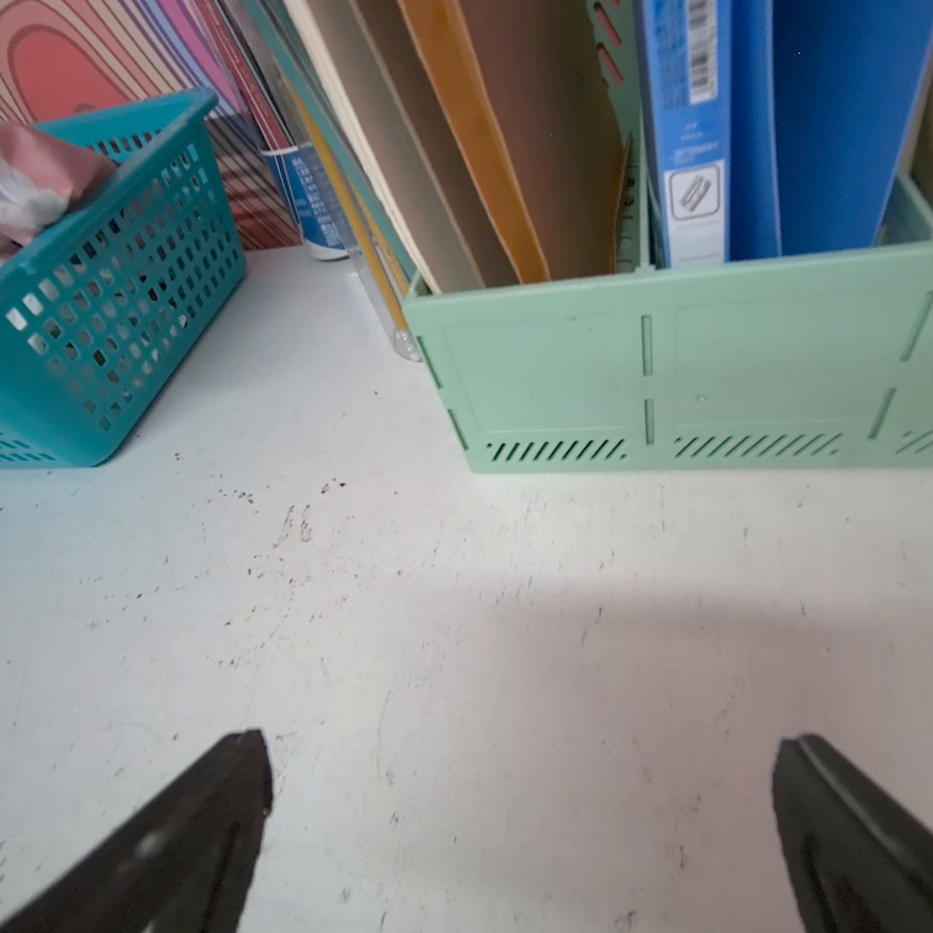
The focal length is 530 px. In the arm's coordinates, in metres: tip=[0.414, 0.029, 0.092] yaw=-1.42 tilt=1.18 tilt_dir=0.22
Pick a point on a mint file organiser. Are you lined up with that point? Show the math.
Mint file organiser: pixel (860, 365)
Going straight down, the gripper lands at: (583, 837)
Error right in the image ≈ 0.104 m
Error up in the image ≈ 0.115 m
Image right, in the arm's axes = (cos(yaw), sin(yaw)) = (cos(-1.42), sin(-1.42)) = (0.150, -0.989)
Image up, in the arm's axes = (-sin(yaw), cos(yaw)) = (0.989, 0.150)
Move = error right · image right + error up · image up = 0.104 · (0.150, -0.989) + 0.115 · (0.989, 0.150) = (0.129, -0.086) m
New position = tip + move = (0.414, 0.029) + (0.129, -0.086) = (0.543, -0.057) m
Length of the move = √(0.129² + (-0.086)²) = 0.155 m
Lined up (within 0.02 m)? 0.155 ≥ 0.02, so no
